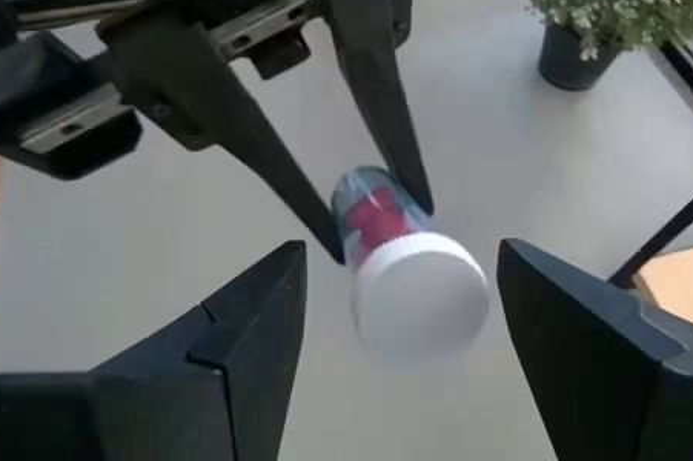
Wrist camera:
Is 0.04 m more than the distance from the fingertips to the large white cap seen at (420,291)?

Yes

